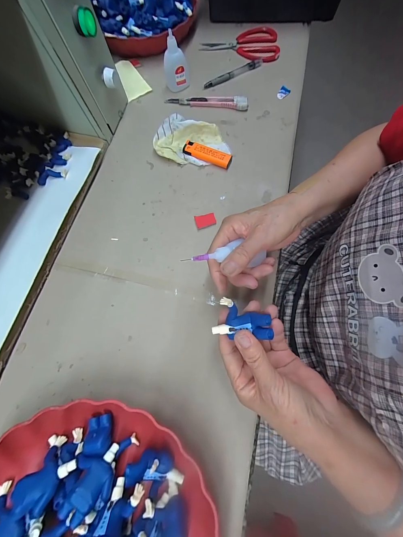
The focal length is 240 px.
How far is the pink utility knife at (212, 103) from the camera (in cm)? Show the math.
Edge pixels: (165, 100), (248, 107)
Physical span across the line of sight: about 15.2 cm
Span in the image = sqrt((248 - 165)^2 + (107 - 100)^2) = 83 px
Distance from the camera = focal length * physical span / span in the image = 240 * 15.2 / 83 = 44.0 cm
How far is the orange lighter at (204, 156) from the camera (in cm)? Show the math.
Edge pixels: (183, 146), (230, 163)
Physical span across the line of sight: about 8.2 cm
Span in the image = sqrt((230 - 183)^2 + (163 - 146)^2) = 50 px
Distance from the camera = focal length * physical span / span in the image = 240 * 8.2 / 50 = 39.4 cm
